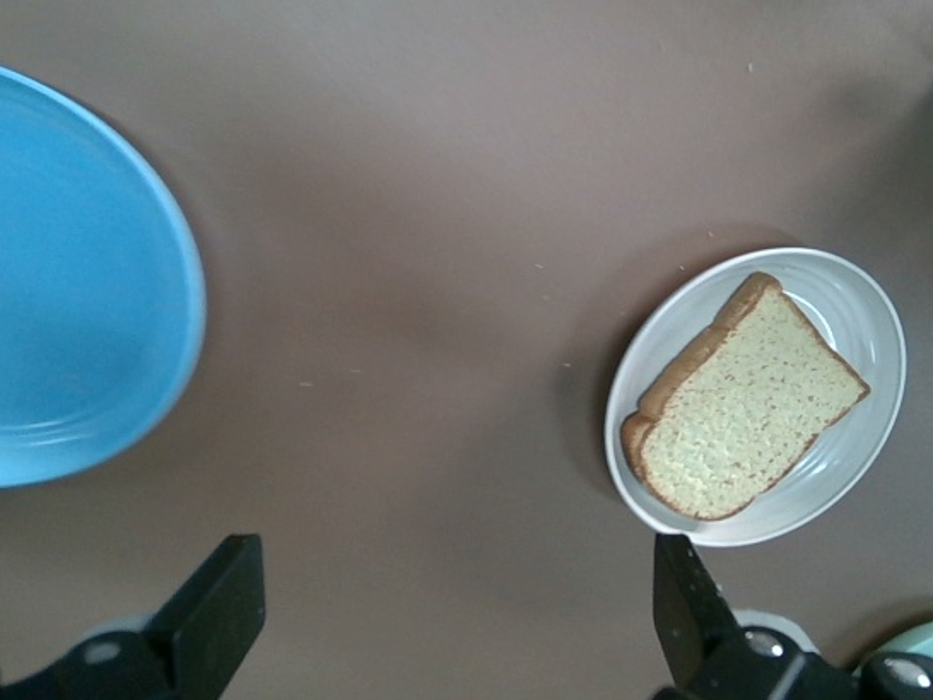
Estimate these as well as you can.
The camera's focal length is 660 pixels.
Query: Which direction, left or right, would a camera pan that heads toward the blue plate at pixel (77, 282)?
[A] right [B] left
Result: B
Query: Would you be wrong to say the blue plate at pixel (77, 282) is in neither the centre nor the left of the picture?
[A] no [B] yes
Result: B
